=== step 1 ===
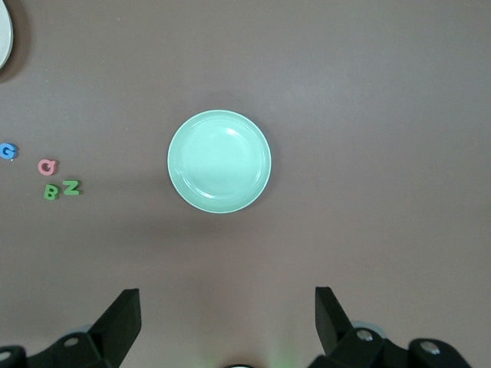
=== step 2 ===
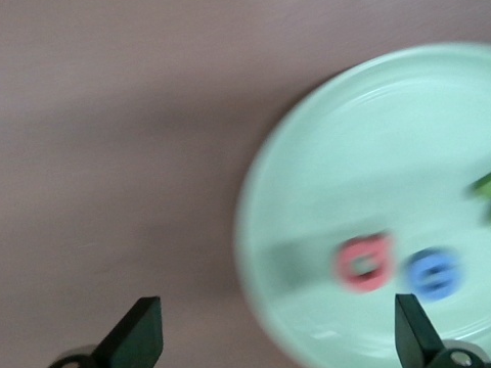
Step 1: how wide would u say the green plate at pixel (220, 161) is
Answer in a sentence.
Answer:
The green plate at pixel (220, 161) is approximately 0.199 m in width.
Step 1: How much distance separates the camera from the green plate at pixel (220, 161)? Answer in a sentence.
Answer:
From the lens, the green plate at pixel (220, 161) is about 0.588 m away.
